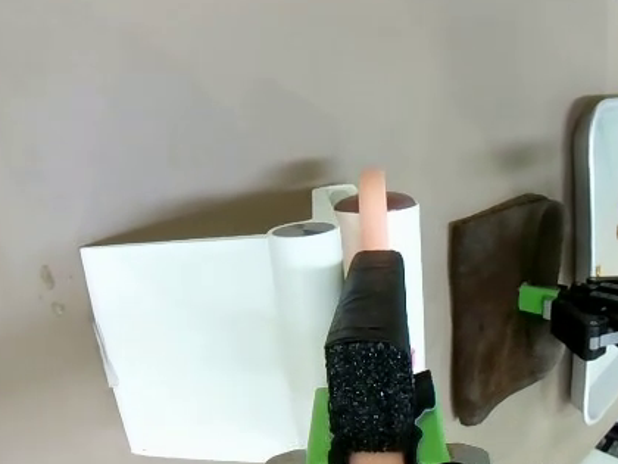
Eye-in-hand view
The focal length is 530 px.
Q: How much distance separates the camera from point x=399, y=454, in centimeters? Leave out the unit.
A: 10.8
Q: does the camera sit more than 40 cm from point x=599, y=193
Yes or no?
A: Yes.
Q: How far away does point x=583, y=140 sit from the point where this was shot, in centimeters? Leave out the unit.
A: 44.9
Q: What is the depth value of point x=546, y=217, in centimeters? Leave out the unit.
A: 42.1
